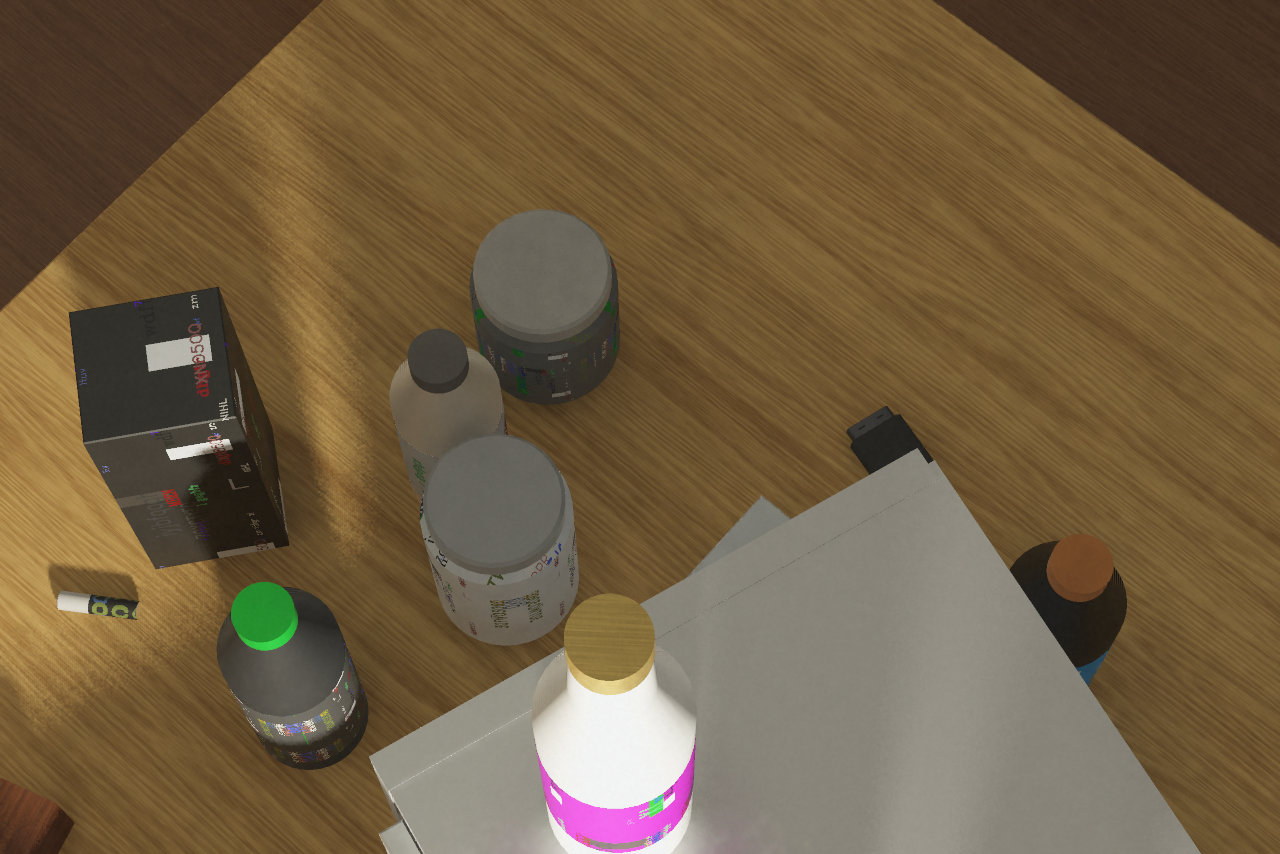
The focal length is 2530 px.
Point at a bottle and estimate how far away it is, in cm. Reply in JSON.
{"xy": [615, 734], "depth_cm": 88.0}
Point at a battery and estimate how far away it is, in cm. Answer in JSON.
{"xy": [98, 605], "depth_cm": 137.8}
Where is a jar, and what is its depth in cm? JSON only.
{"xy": [546, 306], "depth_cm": 134.6}
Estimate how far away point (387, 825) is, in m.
1.343
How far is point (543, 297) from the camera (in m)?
1.348
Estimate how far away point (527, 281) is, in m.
1.352
